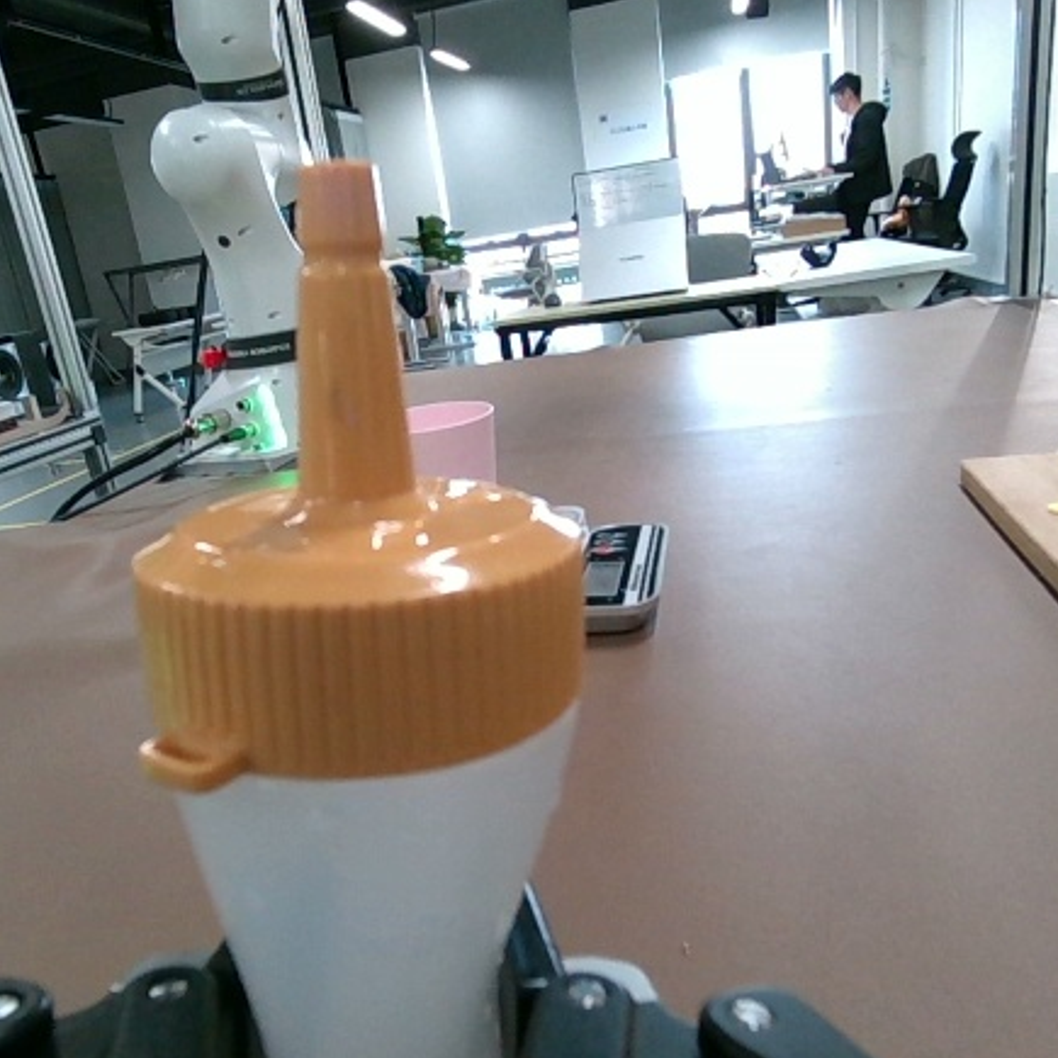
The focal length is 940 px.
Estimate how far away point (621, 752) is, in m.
0.401
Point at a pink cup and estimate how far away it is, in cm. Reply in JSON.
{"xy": [458, 439], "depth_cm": 51.5}
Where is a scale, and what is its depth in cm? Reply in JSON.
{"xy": [621, 575], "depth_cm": 54.5}
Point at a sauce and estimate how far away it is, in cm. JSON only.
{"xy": [361, 794], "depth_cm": 8.9}
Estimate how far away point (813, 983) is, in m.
0.267
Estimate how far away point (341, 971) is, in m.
0.103
